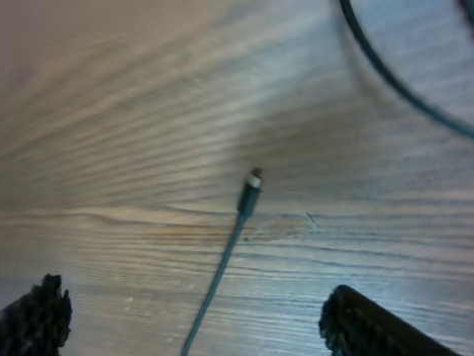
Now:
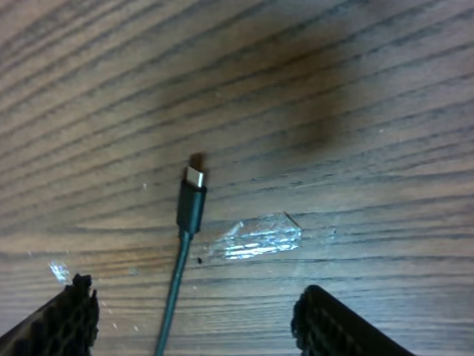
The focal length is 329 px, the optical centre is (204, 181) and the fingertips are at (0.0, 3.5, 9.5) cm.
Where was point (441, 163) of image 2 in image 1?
[408, 192]
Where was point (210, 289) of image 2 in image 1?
[250, 262]
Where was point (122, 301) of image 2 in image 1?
[187, 264]
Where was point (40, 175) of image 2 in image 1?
[151, 169]
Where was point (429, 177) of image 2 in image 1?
[398, 200]
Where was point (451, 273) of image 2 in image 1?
[413, 269]
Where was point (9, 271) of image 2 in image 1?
[110, 232]
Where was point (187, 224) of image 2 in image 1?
[244, 211]
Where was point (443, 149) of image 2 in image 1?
[408, 183]
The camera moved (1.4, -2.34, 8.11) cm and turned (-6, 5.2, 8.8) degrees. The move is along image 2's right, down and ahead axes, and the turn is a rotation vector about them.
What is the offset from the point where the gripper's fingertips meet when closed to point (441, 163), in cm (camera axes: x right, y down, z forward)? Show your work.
In image 1: (408, 192)
Lens distortion: small
Corrected for the turn = (408, 192) rotated by (6, -5.2, -8.8) degrees = (367, 130)
Shift in x = 367 - 441 = -74 px
Pixels from centre = 367 - 204 = 163 px
Depth = (focal length * move right - pixels from centre * move ahead) / shift = (329 * 1.4 - 163 * 8.11) / (-74) = (460.6 - 1321.93) / (-74) = -861.33 / (-74) = 11.6 cm
Right of the camera = (x - centre x) * depth / focal length = (441 - 204) * 11.6 / 329 = 8.4 cm
Down from the camera = (y - centre y) * depth / focal length = (163 - 181) * 11.6 / 329 = -0.6 cm
Offset = (right, down, depth) - fingertips = (8.4, -0.6, 11.6) - (0.0, 3.5, 9.5) = (8.4, -4.1, 2.1) cm
Between the fingers? no
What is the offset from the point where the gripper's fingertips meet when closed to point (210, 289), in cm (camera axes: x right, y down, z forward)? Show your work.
In image 1: (250, 262)
Lens distortion: small
Corrected for the turn = (250, 262) rotated by (6, -5.2, -8.8) degrees = (228, 220)
Shift in y = 220 - 289 = -69 px
Pixels from centre = 220 - 181 = 39 px
Depth = (focal length * move down - pixels from centre * move ahead) / shift = (329 * (-2.34) - 39 * 8.11) / (-69) = (-769.86 - 316.29) / (-69) = -1086.15 / (-69) = 15.7 cm
Right of the camera = (x - centre x) * depth / focal length = (210 - 204) * 15.7 / 329 = 0.3 cm
Down from the camera = (y - centre y) * depth / focal length = (289 - 181) * 15.7 / 329 = 5.2 cm
Offset = (right, down, depth) - fingertips = (0.3, 5.2, 15.7) - (0.0, 3.5, 9.5) = (0.3, 1.7, 6.2) cm
Between the fingers? no
